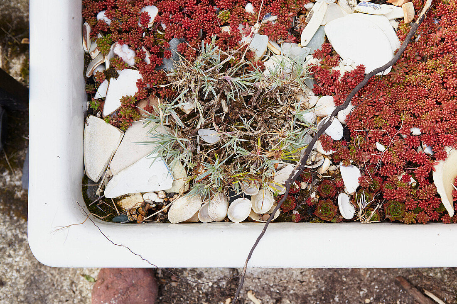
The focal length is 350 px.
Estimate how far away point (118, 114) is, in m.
0.34
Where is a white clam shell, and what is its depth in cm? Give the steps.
Position in the image: (184, 209)
Endpoints: (168, 219), (201, 198)
Apparent span = √((201 − 168)² + (219 − 198)²) = 39 px
Real span ≈ 3.8 cm
Depth = focal length × real span / apparent span = 350 × 3.8 / 39 = 34.1 cm
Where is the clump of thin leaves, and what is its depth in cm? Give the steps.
Position in the image: (233, 117)
Endpoints: (150, 142), (306, 89)
Apparent span = √((306 − 150)² + (142 − 89)²) = 165 px
Real span ≈ 15.4 cm
Depth = focal length × real span / apparent span = 350 × 15.4 / 165 = 32.7 cm
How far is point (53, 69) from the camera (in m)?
0.31
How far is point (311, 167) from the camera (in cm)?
34.4
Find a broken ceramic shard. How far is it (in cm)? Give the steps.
Position in the image: (140, 178)
Endpoints: (104, 190), (168, 169)
Apparent span = √((168 − 104)² + (190 − 169)²) = 67 px
Real span ≈ 6.5 cm
Depth = focal length × real span / apparent span = 350 × 6.5 / 67 = 34.0 cm
